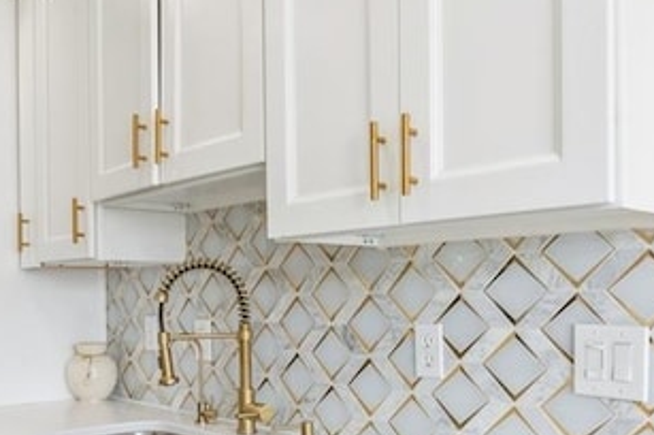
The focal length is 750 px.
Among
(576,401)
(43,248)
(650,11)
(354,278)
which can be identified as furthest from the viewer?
(43,248)

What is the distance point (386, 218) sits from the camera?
1.25 m

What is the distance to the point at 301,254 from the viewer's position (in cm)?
188

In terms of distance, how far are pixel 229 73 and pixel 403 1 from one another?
1.68 feet

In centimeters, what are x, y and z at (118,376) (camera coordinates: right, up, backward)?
(-74, -56, -253)

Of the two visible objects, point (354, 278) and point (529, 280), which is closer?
point (529, 280)

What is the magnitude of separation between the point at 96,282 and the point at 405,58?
1795 mm

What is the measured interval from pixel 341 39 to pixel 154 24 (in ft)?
2.24

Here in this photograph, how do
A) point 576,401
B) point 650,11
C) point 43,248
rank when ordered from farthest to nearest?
point 43,248, point 576,401, point 650,11

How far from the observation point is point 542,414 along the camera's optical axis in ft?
4.52

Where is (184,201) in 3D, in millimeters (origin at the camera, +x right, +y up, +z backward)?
(-408, 43, -2112)

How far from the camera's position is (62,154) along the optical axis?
2233 millimetres

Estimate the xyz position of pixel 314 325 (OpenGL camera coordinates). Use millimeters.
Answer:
(-34, -268, -1833)

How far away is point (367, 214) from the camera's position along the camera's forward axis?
1.28m

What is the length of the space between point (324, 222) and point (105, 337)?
1582 millimetres

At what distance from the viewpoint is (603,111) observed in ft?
3.35

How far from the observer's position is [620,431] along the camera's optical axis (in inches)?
50.1

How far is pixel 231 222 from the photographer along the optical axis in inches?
83.7

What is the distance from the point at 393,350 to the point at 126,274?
4.15 feet

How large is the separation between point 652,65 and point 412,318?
0.71 meters

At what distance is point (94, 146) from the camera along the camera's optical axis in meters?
2.07

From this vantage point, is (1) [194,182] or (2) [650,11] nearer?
(2) [650,11]

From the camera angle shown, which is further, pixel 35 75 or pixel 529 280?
pixel 35 75
